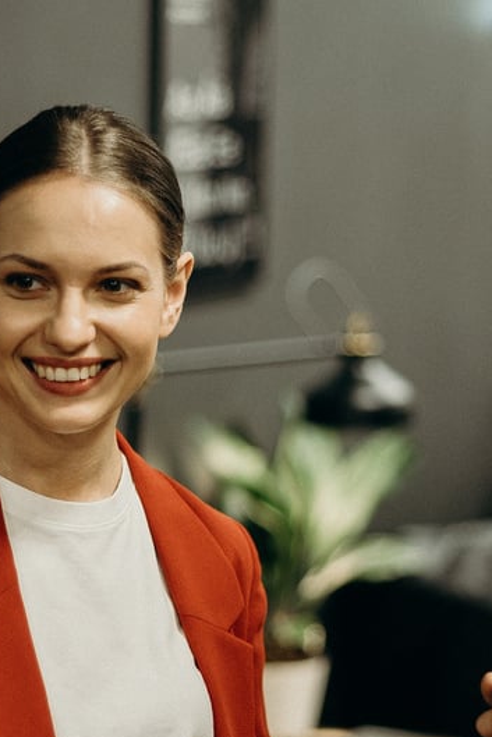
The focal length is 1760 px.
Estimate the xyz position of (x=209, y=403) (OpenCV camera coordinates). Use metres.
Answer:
(-0.10, 0.10, 4.88)

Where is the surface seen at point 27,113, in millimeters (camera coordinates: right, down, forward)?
(-520, -605, 4183)

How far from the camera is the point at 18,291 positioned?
1.56 meters

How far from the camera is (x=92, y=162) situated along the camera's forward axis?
5.14ft

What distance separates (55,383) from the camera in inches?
61.3

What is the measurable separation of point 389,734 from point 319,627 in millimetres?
332

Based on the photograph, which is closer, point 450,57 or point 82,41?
point 82,41

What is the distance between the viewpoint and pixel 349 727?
491cm

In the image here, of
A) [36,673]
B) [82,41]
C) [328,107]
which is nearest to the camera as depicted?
[36,673]

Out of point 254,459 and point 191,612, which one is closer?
point 191,612

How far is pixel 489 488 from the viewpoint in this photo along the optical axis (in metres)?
6.18

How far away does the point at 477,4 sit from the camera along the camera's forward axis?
233 inches

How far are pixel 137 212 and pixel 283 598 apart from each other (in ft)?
9.60

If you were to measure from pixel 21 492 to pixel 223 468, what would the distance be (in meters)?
2.88

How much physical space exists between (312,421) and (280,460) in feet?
0.53

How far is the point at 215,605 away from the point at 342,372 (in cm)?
307

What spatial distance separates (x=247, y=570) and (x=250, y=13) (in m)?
3.40

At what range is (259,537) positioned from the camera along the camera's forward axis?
4511mm

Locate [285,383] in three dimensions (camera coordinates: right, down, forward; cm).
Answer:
(11, 5, 517)

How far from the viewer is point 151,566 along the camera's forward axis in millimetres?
1665

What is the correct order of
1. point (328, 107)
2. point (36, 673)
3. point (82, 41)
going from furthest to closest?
point (328, 107)
point (82, 41)
point (36, 673)

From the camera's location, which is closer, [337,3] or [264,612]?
[264,612]

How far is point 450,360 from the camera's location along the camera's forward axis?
5.92 m
